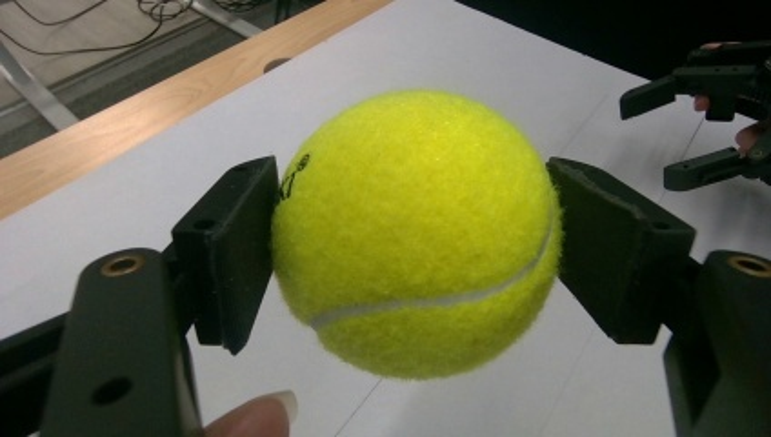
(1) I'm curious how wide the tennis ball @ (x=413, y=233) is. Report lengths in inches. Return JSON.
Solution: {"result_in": 2.7}
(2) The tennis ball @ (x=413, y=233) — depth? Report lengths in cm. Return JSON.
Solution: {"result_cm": 7.9}
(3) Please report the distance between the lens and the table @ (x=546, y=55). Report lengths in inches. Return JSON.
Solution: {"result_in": 19.1}
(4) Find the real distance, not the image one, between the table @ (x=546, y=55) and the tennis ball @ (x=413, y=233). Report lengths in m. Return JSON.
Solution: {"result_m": 0.493}
